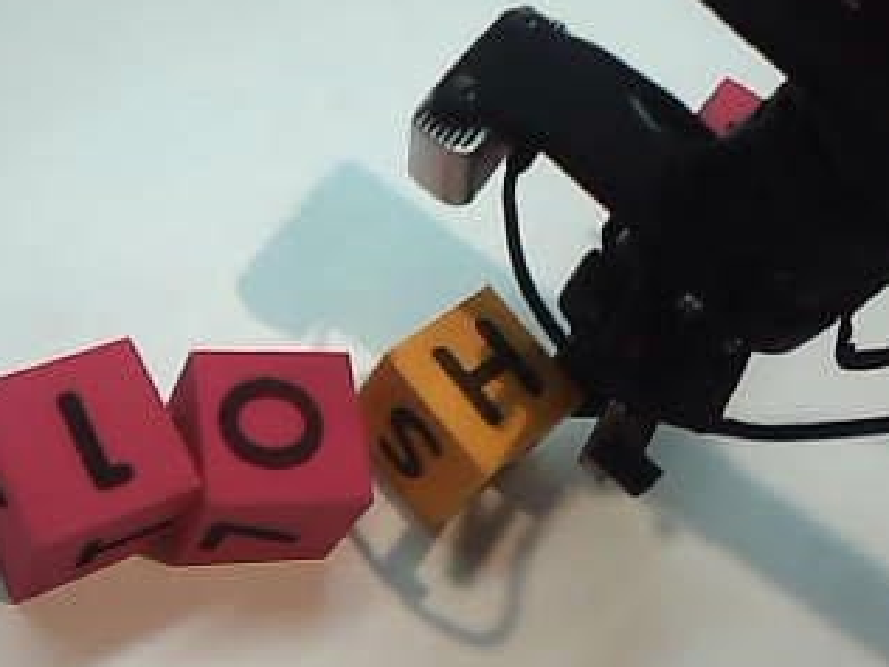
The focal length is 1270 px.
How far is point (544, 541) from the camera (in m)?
0.45
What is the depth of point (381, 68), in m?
0.52
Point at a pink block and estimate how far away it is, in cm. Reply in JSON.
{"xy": [74, 471], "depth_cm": 33.8}
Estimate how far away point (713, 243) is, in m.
0.35
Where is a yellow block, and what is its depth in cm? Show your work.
Pixel: (468, 392)
Opposite edges: (403, 343), (506, 463)
Apparent span = sqrt((506 - 403)**2 + (463 - 343)**2) = 158 px
Real span ~ 4.7 cm
Depth = focal length * real span / apparent span = 1270 * 4.7 / 158 = 37.8 cm
